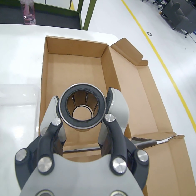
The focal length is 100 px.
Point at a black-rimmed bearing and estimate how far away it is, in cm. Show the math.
Position in the image: (82, 123)
Edge pixels: (70, 126), (95, 86)
Apparent span = sqrt((95 - 70)**2 + (126 - 86)**2) = 47 px
Physical span ~ 5.1 cm
Distance = focal length * physical span / apparent span = 100 * 5.1 / 47 = 10.9 cm
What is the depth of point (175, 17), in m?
2.426
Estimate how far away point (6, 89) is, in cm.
20.2
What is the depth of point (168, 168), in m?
0.286
